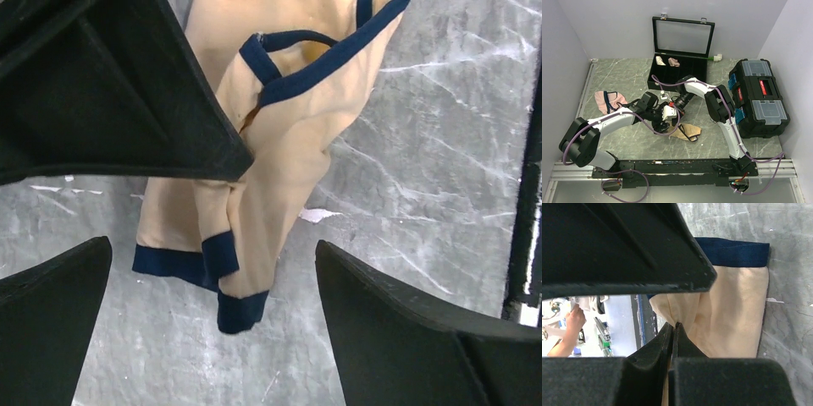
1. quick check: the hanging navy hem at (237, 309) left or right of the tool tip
right
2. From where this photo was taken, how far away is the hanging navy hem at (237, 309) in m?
about 0.148 m
